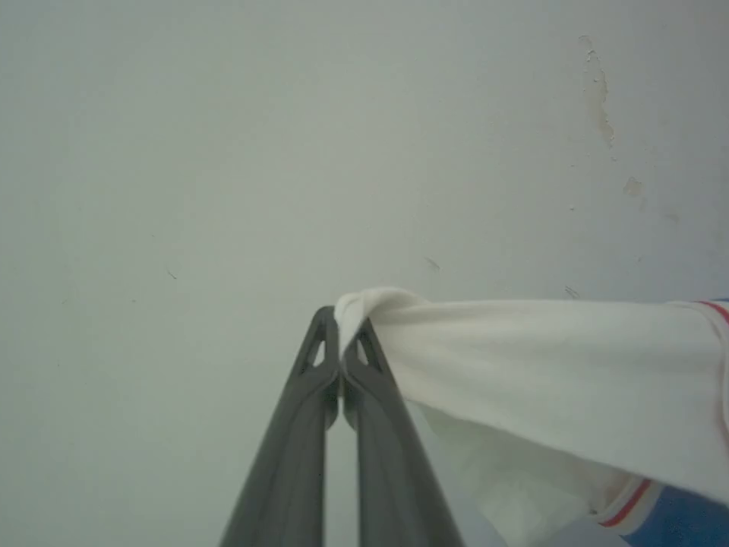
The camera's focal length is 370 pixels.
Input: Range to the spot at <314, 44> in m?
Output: 0.274
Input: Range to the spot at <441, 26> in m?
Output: 0.285
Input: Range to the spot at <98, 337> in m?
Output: 0.264
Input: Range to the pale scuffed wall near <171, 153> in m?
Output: 0.265
